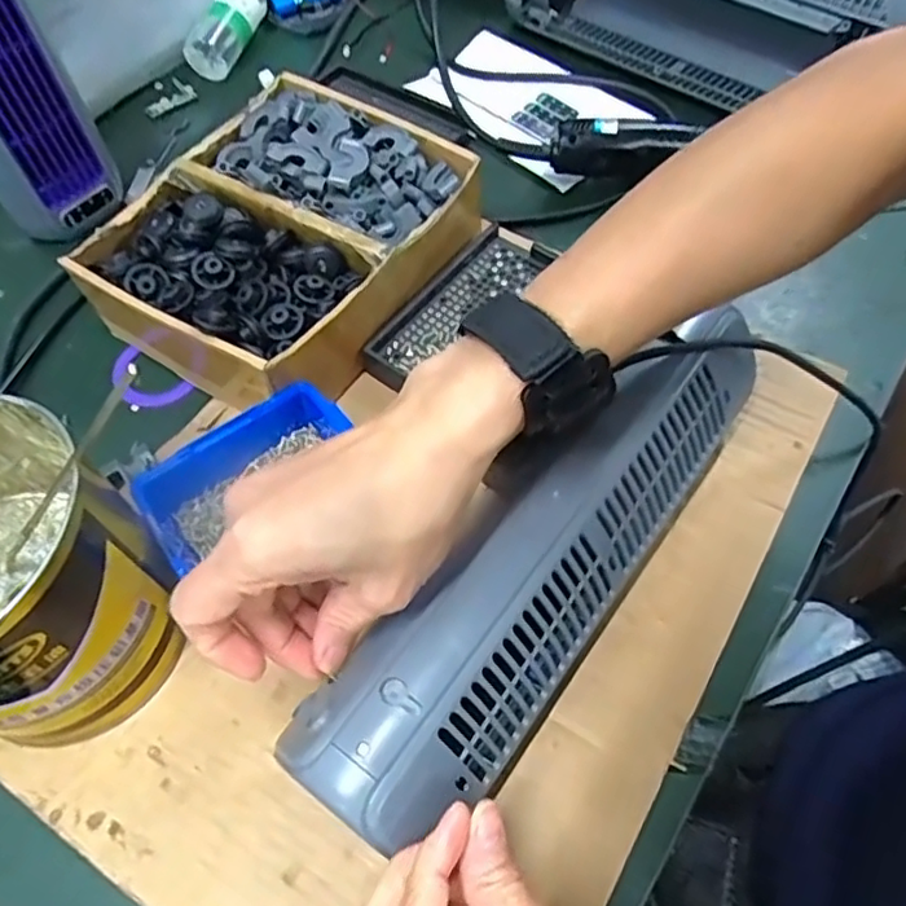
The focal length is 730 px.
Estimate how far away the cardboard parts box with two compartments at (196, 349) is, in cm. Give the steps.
Endpoints: (154, 361), (427, 130)
True size ~ 22.9 cm
Size in the image = sqrt((427 - 154)**2 + (361 - 130)**2) = 358 px
Depth = focal length * true size / size in the image = 730 * 22.9 / 358 = 46.7 cm
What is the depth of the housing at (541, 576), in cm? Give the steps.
Endpoints: (753, 353), (360, 836)
True size ~ 28.1 cm
Size in the image = sqrt((753 - 360)**2 + (836 - 353)**2) = 623 px
Depth = focal length * true size / size in the image = 730 * 28.1 / 623 = 32.9 cm
